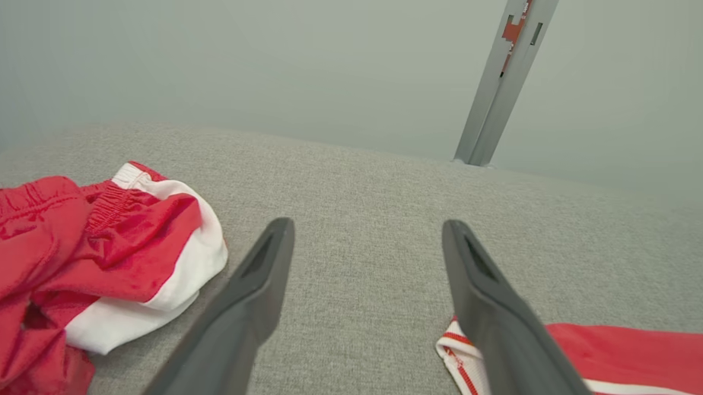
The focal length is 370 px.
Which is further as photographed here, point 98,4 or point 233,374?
point 98,4

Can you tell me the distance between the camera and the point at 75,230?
0.17 m

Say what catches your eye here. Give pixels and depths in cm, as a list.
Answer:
- flat red-and-white garment (702, 381): 19.0 cm
- grey cushion (352, 171): 34.7 cm

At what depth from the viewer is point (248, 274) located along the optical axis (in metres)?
0.08

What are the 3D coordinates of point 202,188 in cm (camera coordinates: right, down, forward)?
(-11.5, -0.7, 28.6)

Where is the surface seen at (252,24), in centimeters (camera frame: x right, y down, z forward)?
(-16.1, -28.0, 60.6)

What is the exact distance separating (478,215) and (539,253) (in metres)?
0.06

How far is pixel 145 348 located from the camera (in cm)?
17.3

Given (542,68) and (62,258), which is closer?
(62,258)

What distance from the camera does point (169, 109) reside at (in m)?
0.68

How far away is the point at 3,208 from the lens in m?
0.17

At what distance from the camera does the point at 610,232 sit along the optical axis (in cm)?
32.4

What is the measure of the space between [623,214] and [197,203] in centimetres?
39.2

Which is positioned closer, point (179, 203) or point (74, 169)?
point (179, 203)

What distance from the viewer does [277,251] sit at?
89 millimetres

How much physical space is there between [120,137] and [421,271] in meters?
0.30

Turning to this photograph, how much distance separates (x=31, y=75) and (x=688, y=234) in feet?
3.26

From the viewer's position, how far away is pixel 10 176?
28.3 centimetres
